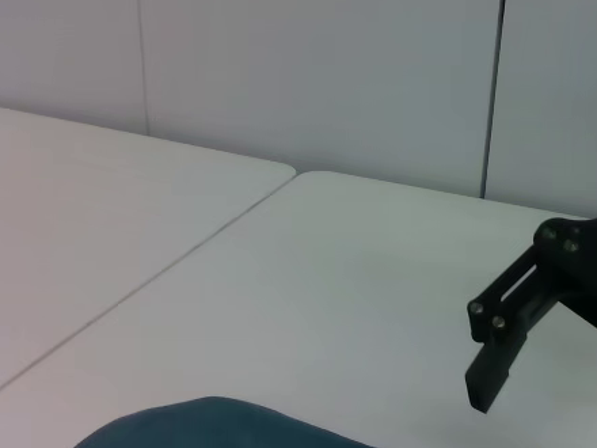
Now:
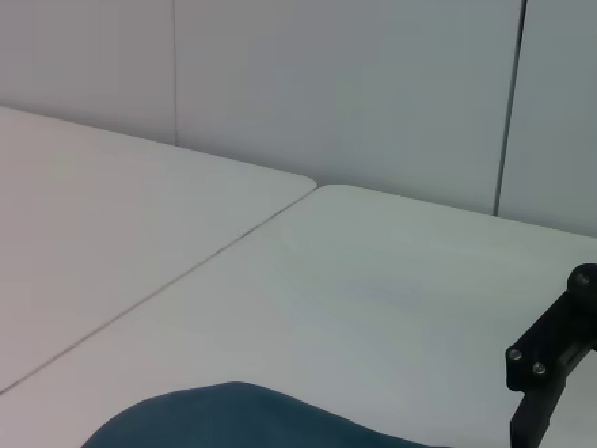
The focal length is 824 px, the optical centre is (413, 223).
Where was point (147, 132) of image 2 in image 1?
[115, 123]
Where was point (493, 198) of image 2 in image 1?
[479, 180]
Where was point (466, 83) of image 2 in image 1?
[447, 61]
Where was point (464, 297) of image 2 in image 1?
[454, 289]
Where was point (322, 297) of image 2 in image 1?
[304, 296]
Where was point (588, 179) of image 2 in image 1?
[578, 157]
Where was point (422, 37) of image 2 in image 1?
[399, 13]
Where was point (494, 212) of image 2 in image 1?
[481, 194]
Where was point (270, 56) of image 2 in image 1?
[241, 39]
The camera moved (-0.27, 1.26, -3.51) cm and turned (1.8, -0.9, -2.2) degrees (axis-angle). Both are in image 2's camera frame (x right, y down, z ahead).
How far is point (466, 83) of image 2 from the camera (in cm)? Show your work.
In image 1: (447, 61)
Lens distortion: small
With the camera's turn undone = (447, 61) rotated by (-1.8, 0.9, 2.2) degrees = (465, 89)
Shift in y = 89 − 83 = 6 px, too small to triangulate
Estimated depth ≈ 84.7 cm
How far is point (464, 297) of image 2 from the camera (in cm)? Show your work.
In image 1: (454, 289)
Lens distortion: small
With the camera's turn undone = (454, 289) rotated by (-1.8, 0.9, 2.2) degrees = (464, 317)
Shift in y = 317 − 297 = 20 px
Pixels from centre = 317 − 223 = 94 px
Depth = (focal length × move down − pixels from centre × move ahead) ÷ shift = (824 × 1.26 − 94 × (-3.51)) ÷ 20 = (1038.24 − (-329.94)) ÷ 20 = 1368.18 ÷ 20 = 68.4 cm
